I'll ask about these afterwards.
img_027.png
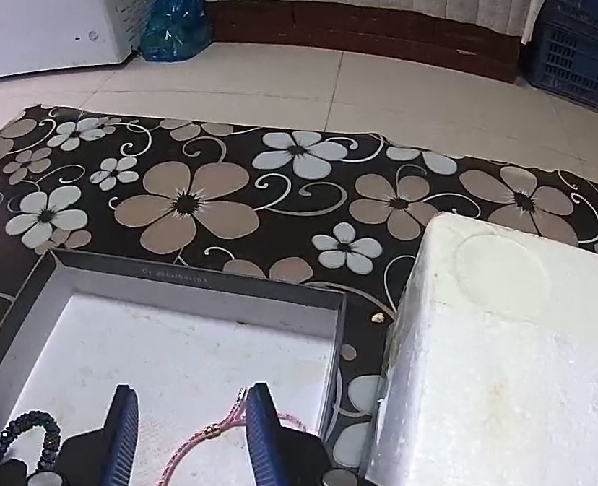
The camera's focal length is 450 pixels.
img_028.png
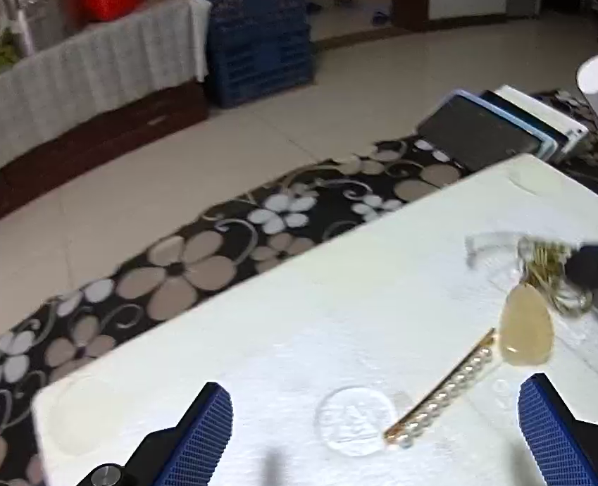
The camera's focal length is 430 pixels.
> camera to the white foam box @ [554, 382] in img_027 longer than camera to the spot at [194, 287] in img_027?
No.
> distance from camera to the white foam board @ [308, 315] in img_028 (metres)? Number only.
0.190
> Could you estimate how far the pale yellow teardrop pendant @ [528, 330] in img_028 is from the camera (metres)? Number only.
0.157
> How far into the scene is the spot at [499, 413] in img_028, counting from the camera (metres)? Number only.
0.141
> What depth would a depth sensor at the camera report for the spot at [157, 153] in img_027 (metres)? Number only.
0.350
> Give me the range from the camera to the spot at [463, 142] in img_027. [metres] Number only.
1.138
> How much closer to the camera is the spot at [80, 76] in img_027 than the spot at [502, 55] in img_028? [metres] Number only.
0.615
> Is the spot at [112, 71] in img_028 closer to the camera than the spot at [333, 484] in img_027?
No.
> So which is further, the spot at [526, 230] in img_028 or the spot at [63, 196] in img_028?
spot at [63, 196] in img_028
